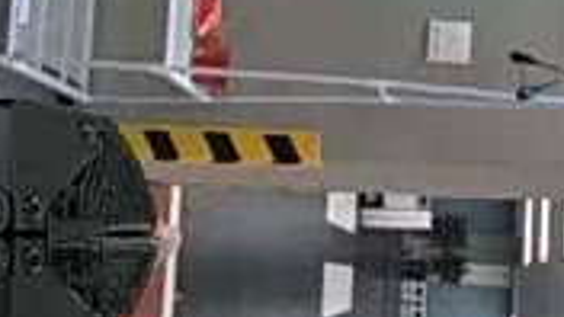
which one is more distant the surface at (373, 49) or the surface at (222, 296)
surface at (222, 296)
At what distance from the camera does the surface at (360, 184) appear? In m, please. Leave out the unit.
2.51
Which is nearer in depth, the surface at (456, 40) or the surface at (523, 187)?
surface at (456, 40)
